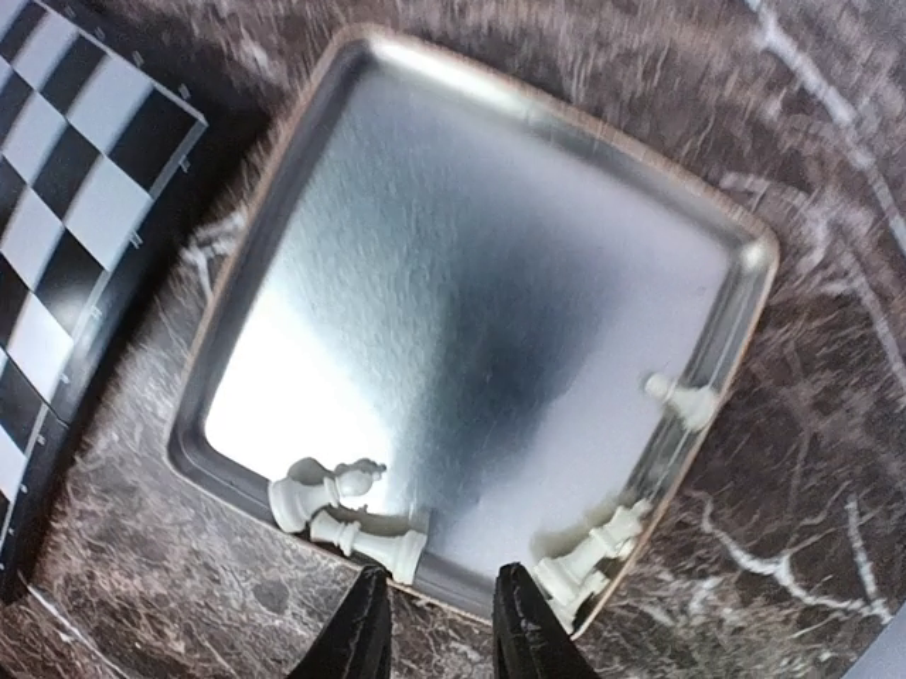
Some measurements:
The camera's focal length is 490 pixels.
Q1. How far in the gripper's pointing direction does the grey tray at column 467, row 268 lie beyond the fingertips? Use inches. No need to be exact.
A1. 4 inches.

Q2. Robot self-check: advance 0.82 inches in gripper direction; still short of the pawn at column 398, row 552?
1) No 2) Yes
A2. 2

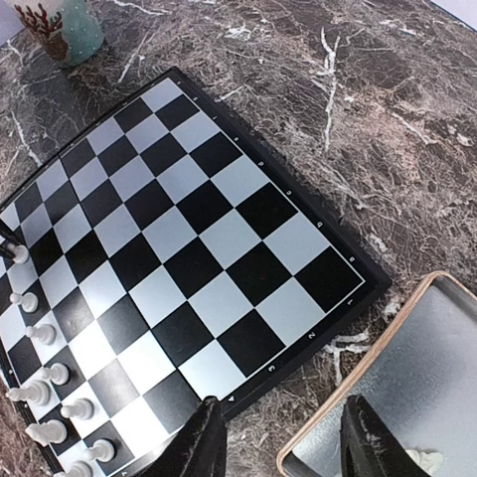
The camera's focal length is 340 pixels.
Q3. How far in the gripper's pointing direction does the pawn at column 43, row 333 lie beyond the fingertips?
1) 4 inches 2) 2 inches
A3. 1

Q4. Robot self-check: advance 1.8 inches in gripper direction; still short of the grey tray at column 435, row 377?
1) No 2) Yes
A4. 2

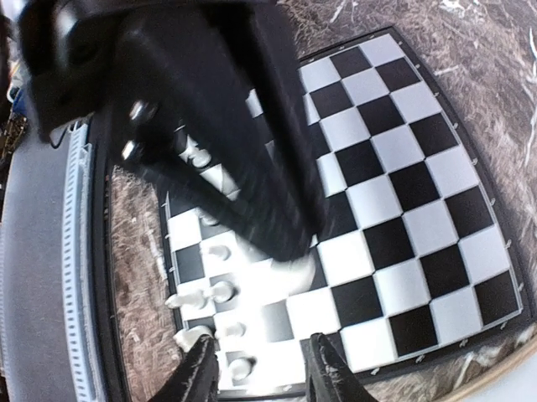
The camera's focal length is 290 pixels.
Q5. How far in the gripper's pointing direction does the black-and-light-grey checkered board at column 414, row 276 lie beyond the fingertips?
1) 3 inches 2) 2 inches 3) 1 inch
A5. 1

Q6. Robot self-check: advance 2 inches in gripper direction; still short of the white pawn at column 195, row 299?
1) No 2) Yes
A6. 2

